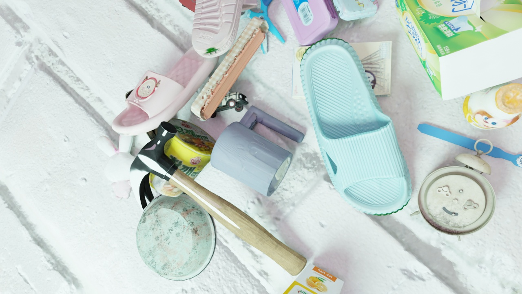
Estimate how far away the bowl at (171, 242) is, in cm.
65.4
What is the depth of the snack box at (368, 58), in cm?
58.1
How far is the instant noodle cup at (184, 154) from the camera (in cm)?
62.9
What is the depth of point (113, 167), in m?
0.674
